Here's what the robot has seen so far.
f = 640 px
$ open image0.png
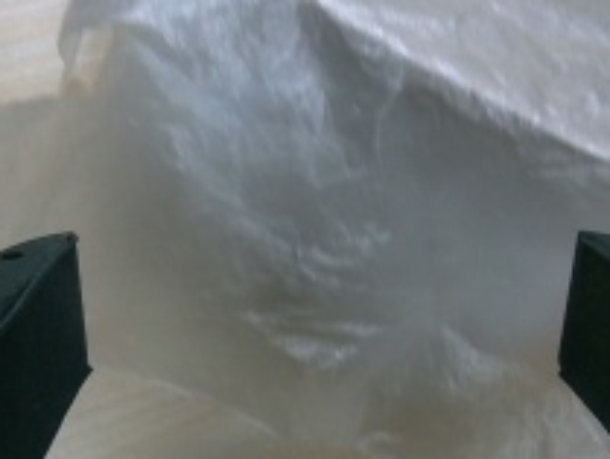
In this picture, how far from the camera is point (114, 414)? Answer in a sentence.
Looking through the camera, point (114, 414) is about 5.5 inches away.
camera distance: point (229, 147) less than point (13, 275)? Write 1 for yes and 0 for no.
0
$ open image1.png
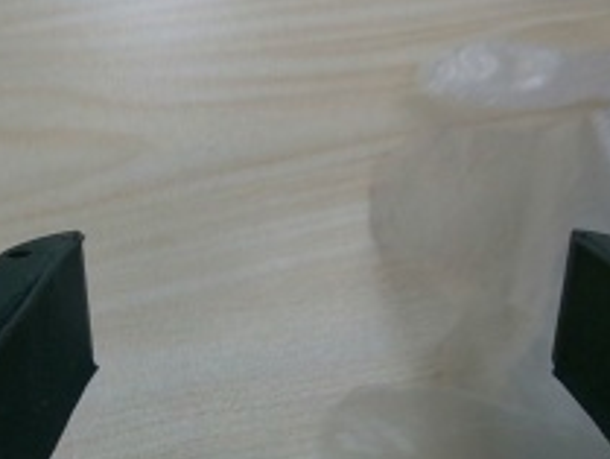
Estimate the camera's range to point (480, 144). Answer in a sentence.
Seen from the camera, point (480, 144) lies at a depth of 7.9 inches.
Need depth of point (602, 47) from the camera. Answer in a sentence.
Point (602, 47) is at a depth of 9.1 inches.
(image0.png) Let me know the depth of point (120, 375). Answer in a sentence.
In camera coordinates, point (120, 375) has a depth of 5.7 inches.
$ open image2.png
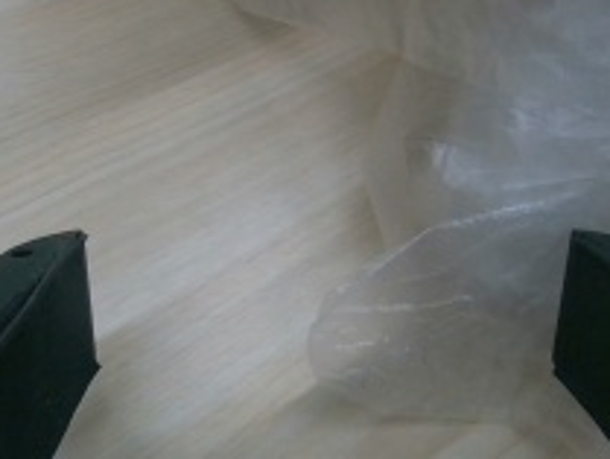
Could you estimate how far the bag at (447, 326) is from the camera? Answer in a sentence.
From where the picture was taken, the bag at (447, 326) is about 4.0 inches away.
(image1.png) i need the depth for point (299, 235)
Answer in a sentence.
Looking through the camera, point (299, 235) is about 6.9 inches away.
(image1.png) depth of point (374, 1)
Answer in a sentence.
Seen from the camera, point (374, 1) lies at a depth of 9.0 inches.
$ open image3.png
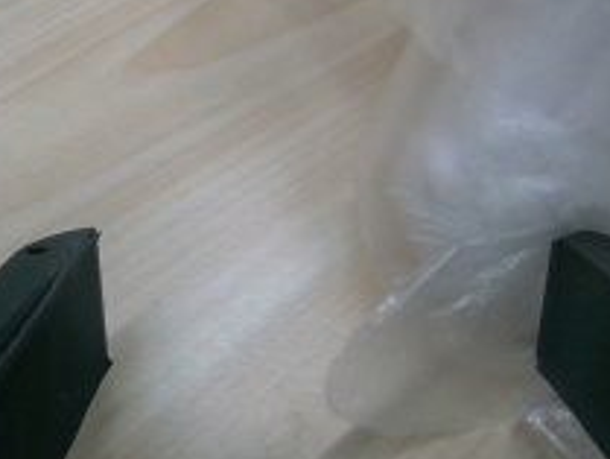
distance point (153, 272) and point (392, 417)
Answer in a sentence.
The distance from point (153, 272) to point (392, 417) is 2.0 inches.
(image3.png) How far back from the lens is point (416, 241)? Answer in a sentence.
The distance between the lens and point (416, 241) is 4.0 inches.
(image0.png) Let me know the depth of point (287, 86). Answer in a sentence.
In camera coordinates, point (287, 86) has a depth of 4.1 inches.
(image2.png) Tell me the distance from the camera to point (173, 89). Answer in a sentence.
Point (173, 89) appears at a camera distance of 5.6 inches.
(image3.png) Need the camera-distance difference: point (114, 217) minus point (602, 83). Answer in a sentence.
The camera's distance to point (114, 217) is greater than its distance to point (602, 83) by 1.5 inches.
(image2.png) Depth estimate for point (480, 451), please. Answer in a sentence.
From where the picture was taken, point (480, 451) is about 4.5 inches away.
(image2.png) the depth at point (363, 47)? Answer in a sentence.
Looking through the camera, point (363, 47) is about 6.2 inches away.
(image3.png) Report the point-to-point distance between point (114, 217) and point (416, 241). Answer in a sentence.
As the crow flies, point (114, 217) to point (416, 241) is 2.4 inches.
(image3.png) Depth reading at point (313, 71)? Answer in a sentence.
The camera's distance to point (313, 71) comes out to 5.8 inches.
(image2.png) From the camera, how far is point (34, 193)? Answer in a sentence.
The z-distance from the camera to point (34, 193) is 5.0 inches.
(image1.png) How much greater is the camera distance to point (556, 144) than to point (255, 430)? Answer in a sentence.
Point (556, 144) sits deeper in the scene than point (255, 430), by 2.3 inches.
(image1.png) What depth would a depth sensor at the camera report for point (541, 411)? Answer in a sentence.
The z-distance from the camera to point (541, 411) is 6.3 inches.
